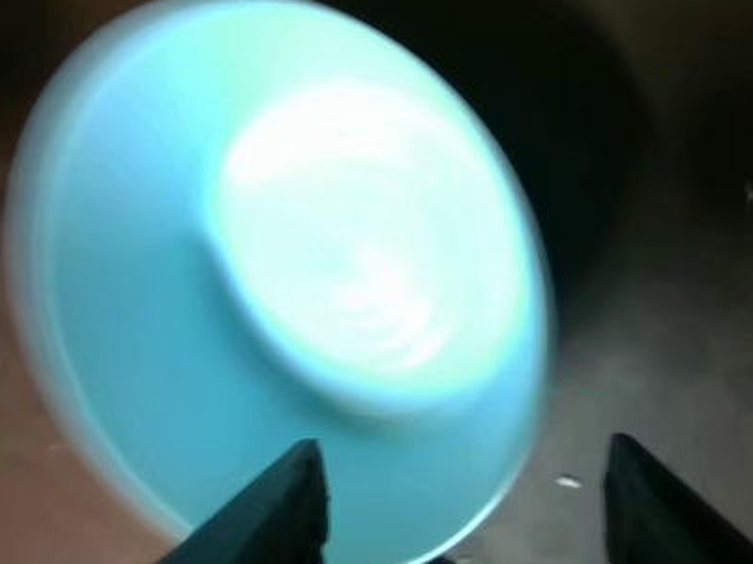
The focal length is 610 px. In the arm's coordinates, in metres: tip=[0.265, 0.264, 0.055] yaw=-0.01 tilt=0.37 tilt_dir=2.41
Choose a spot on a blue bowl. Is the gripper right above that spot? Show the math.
Blue bowl: pixel (186, 385)
Spot straight below the gripper: (514, 379)
Gap right in the image ≈ -0.088 m
Gap up in the image ≈ -0.009 m
Image right, in the arm's axes = (cos(yaw), sin(yaw)) = (cos(-0.01), sin(-0.01)) = (1.000, -0.010)
Image up, in the arm's axes = (-sin(yaw), cos(yaw)) = (0.010, 1.000)
Move = gap right · image right + gap up · image up = -0.088 · (1.000, -0.010) + (-0.009) · (0.010, 1.000) = (-0.088, -0.008) m
Goal = tip + move = (0.265, 0.264) + (-0.088, -0.008) = (0.177, 0.256) m
Distance to move = √((-0.088)² + (-0.008)²) = 0.088 m
Lined up (within 0.02 m)? 0.088 ≥ 0.02, so no
